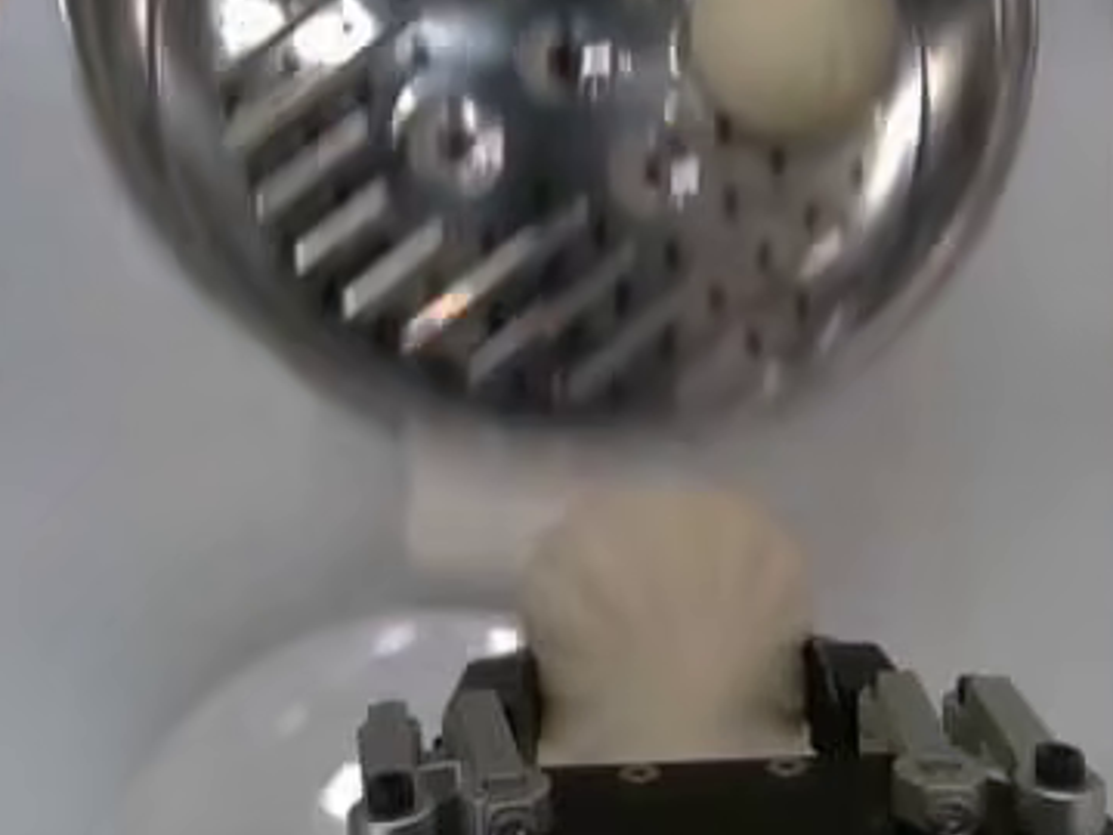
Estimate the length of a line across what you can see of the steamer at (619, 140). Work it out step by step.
Physical size ≈ 28.8 cm
Edges: (106, 140), (1015, 140)
Size in pixels = 1015 - 106 = 909 px
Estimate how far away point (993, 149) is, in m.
0.336
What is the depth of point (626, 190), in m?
0.370
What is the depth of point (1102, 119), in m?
0.570
